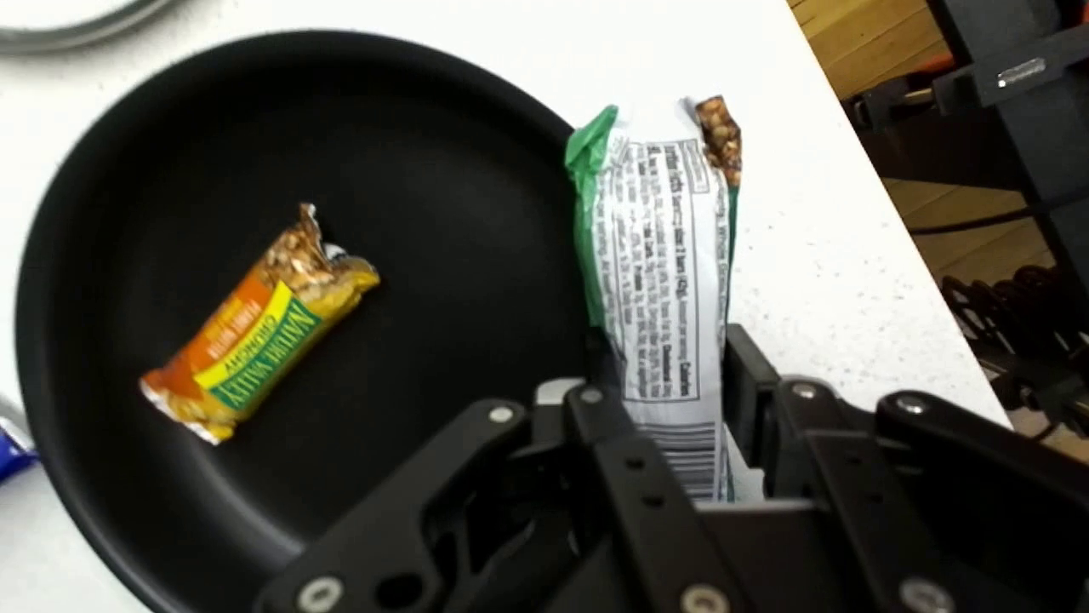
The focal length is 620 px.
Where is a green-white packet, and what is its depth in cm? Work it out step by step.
Position in the image: (656, 207)
Edge pixels: (587, 299), (727, 299)
Size in the image = 727 - 587 = 140 px
Real size ≈ 3.5 cm
Distance = focal length × real size / size in the image = 620 × 3.5 / 140 = 15.5 cm
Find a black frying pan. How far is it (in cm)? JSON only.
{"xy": [350, 122], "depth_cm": 26.7}
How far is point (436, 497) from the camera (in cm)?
9.8
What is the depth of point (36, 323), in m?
0.249
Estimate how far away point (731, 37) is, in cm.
25.7
